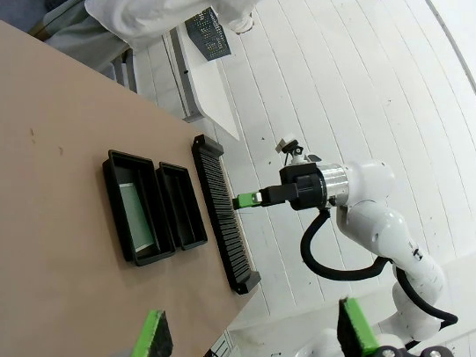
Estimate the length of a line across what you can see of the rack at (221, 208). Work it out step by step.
True size ≈ 47.5 cm
Edge pixels: (202, 135), (247, 293)
Apparent size = √((247 - 202)² + (293 - 135)²) = 164 px
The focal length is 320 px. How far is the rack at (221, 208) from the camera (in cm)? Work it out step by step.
Depth = focal length × true size / apparent size = 320 × 47.5 / 164 = 92.7 cm
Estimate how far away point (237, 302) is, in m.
0.890
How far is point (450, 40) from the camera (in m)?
1.838
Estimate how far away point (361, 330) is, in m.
0.114
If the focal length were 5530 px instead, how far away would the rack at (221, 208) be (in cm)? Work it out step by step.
Depth = focal length × true size / apparent size = 5530 × 47.5 / 164 = 1601.7 cm
